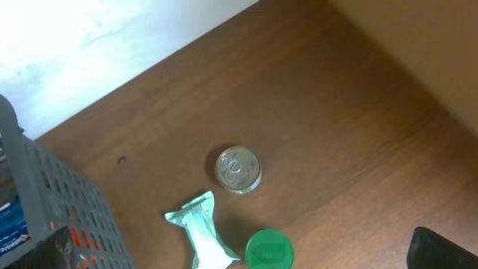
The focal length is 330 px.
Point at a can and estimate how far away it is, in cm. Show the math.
Position in the image: (239, 167)
Endpoints: (238, 146), (238, 193)
Size in the image = 193 - 146 = 47 px
Real size: about 7.8 cm
Distance = focal length * real size / size in the image = 330 * 7.8 / 47 = 54.8 cm
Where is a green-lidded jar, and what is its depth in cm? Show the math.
Position in the image: (270, 249)
Endpoints: (245, 254), (293, 254)
Size in the image = 293 - 245 = 48 px
Real size: about 6.4 cm
Distance = focal length * real size / size in the image = 330 * 6.4 / 48 = 44.0 cm
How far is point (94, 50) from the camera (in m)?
0.564
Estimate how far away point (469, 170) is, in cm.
52.4
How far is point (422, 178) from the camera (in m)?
0.528
